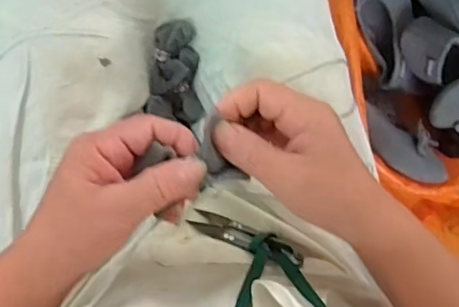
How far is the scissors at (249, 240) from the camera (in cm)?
43.7
